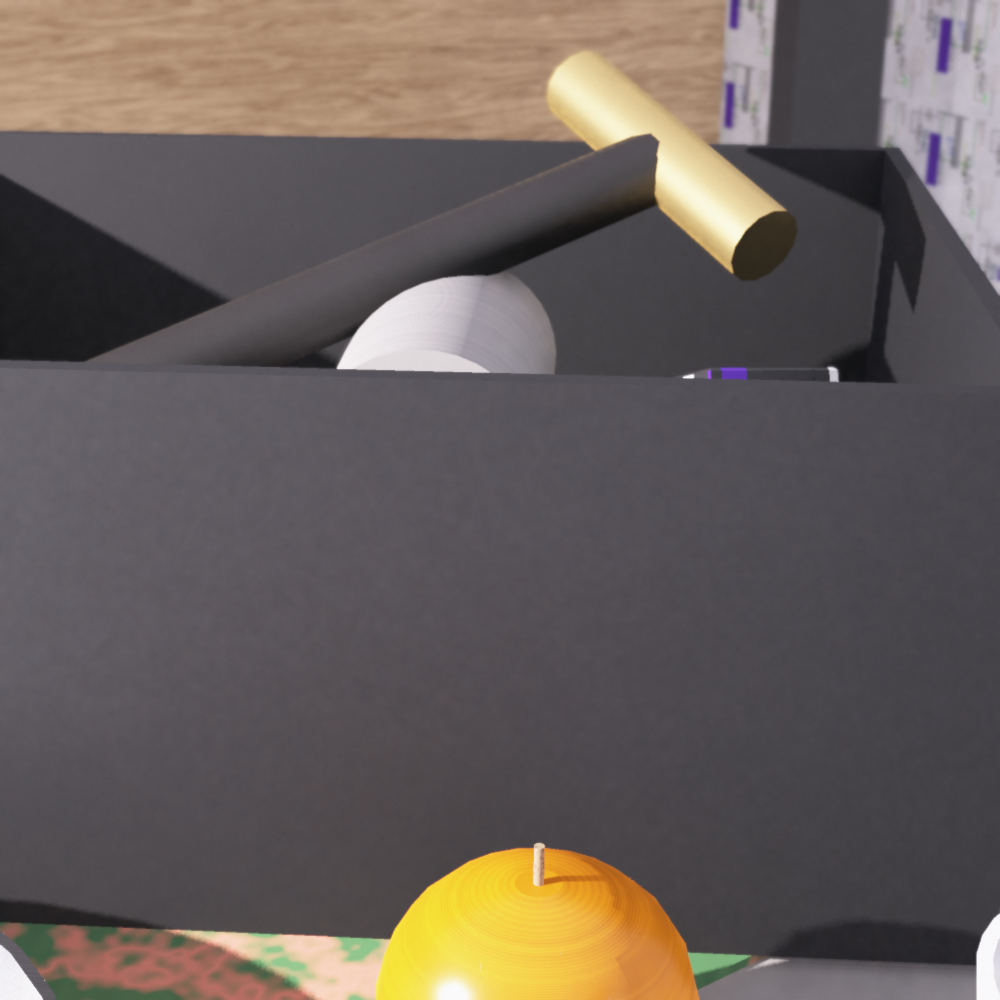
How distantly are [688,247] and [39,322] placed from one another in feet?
0.900

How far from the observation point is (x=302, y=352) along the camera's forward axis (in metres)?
0.570

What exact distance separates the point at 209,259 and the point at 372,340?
0.242 meters

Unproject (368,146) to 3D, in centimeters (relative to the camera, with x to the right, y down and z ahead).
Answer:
(-5.3, -14.2, 73.1)

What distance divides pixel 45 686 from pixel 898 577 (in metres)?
0.231

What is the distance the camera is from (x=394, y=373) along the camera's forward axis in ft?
1.510

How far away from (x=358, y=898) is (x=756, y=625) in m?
0.140

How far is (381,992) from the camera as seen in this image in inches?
16.83

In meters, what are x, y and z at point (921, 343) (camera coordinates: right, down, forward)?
(0.144, -0.053, 0.621)

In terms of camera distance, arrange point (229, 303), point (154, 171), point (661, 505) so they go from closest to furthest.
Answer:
1. point (661, 505)
2. point (229, 303)
3. point (154, 171)

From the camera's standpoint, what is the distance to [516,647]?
0.484 meters

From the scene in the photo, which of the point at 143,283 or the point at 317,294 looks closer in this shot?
the point at 317,294

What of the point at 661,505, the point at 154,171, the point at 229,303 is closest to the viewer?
the point at 661,505

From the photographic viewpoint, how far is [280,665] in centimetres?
49.0

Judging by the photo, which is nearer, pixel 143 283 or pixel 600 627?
pixel 600 627

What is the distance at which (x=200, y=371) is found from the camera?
0.461 m

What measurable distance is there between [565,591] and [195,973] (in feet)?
0.499

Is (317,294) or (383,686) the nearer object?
(383,686)

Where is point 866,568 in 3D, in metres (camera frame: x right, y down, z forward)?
(0.094, 0.018, 0.468)

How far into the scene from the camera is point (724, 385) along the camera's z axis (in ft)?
1.487

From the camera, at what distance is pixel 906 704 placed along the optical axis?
0.483m

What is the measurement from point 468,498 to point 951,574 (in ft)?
0.413

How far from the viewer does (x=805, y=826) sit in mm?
499
